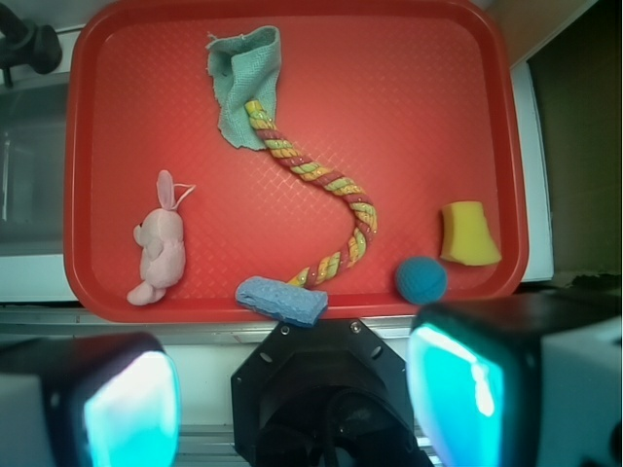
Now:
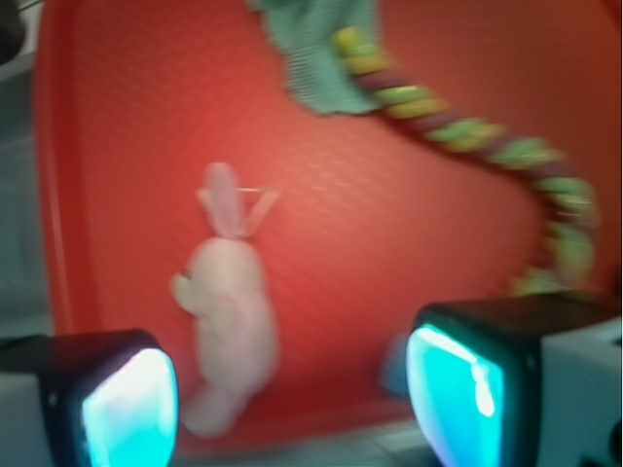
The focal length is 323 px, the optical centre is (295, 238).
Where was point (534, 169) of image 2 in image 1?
[350, 196]
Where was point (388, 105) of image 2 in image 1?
[270, 149]
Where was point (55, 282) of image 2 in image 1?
[68, 219]
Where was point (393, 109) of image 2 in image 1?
[273, 151]
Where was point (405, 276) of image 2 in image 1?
[265, 246]
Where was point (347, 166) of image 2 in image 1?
[244, 179]
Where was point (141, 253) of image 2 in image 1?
[119, 210]
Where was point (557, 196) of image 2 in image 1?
[359, 213]
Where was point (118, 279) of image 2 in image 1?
[103, 223]
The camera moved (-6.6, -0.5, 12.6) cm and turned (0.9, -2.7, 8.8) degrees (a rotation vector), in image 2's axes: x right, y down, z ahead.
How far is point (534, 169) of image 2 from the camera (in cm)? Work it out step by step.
In image 1: (350, 196)
Lens distortion: too large to triangulate
Estimated depth ≈ 15.3 cm
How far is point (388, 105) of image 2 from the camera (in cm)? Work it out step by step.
In image 1: (270, 149)
Lens distortion: small
With the camera's turn undone = (270, 149) rotated by (-0.9, 2.7, -8.8) degrees = (272, 158)
Parallax in x = 272 - 388 = -116 px
Pixels from centre = 272 - 295 = -23 px
Depth = (focal length * move right - pixels from centre * move ahead) / parallax = (323 * (-6.6) - (-23) * 12.6) / (-116) = (-2131.8 - (-289.8)) / (-116) = -1842 / (-116) = 15.9 cm
